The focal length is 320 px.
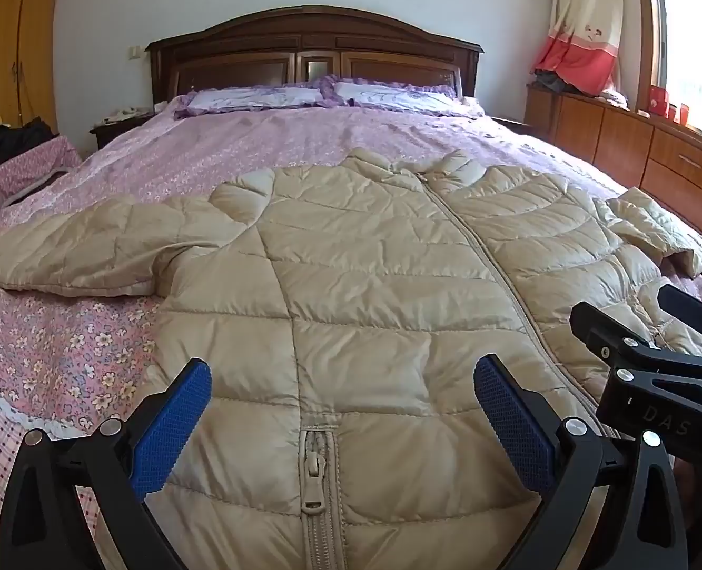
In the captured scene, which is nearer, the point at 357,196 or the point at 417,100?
the point at 357,196

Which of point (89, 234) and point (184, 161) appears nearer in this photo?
point (89, 234)

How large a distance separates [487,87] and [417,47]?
23.57 inches

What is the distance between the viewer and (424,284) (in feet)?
0.62

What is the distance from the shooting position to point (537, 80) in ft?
5.41

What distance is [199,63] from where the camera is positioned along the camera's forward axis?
4.505 ft

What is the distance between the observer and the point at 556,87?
4.847 feet

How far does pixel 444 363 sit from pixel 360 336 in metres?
0.04

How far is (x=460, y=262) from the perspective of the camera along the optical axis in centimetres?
21.8

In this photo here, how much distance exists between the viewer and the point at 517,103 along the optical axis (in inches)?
73.62

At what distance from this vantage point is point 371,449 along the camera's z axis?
0.365 ft

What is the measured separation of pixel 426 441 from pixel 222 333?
107 millimetres

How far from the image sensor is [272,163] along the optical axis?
1.506 feet

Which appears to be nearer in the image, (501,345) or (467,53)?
(501,345)

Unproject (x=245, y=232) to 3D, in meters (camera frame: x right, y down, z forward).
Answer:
(-0.078, -0.039, 0.228)

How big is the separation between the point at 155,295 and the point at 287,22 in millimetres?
1920

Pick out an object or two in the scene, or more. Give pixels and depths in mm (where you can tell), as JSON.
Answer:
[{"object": "pink floral cover", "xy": [56, 336]}, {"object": "beige quilted puffer jacket", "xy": [372, 273], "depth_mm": 197}, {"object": "zipped pocket", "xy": [316, 468], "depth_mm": 103}]

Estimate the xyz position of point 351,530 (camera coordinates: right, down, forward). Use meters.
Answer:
(0.001, 0.081, 0.083)
